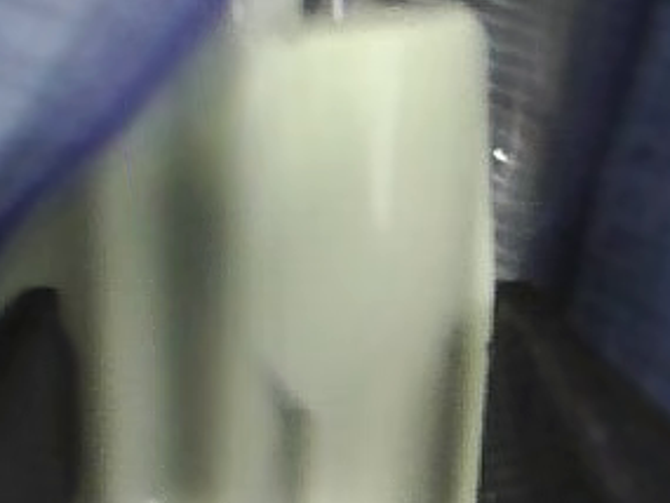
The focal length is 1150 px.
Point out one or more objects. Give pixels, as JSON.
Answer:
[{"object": "lunch box", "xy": [273, 403]}]

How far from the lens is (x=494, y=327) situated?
0.365 ft

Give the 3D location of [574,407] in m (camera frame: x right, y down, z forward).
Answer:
(0.019, 0.012, 0.094)

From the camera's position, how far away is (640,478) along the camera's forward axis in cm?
8.5

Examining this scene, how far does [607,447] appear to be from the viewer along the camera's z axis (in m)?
0.09

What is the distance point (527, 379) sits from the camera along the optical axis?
0.336ft

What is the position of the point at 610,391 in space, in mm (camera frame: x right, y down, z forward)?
(22, 11, 97)

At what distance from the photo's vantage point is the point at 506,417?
0.355 ft

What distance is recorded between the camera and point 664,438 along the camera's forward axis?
91mm

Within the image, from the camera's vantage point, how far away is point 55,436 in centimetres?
11.1

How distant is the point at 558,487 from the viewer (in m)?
0.10
